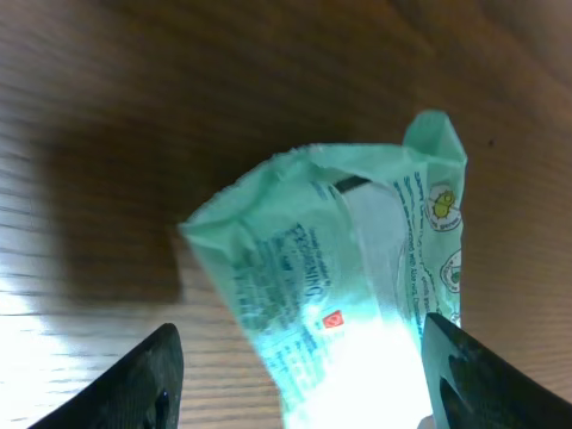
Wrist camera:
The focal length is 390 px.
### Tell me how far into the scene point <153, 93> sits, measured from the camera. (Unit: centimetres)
Approx. 9.1cm.

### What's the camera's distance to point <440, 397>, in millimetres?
Approx. 83mm.

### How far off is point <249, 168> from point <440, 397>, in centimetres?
Approx. 7.2cm.

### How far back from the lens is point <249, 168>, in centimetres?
Approx. 10.7cm.

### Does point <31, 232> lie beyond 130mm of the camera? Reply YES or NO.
NO.

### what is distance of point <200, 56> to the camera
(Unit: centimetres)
Approx. 9.3cm.

